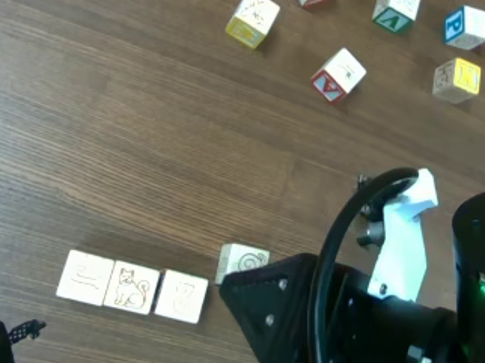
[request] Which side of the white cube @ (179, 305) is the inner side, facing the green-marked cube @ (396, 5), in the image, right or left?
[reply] right
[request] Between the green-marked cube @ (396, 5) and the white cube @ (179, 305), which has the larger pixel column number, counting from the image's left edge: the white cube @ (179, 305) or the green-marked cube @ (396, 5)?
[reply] the green-marked cube
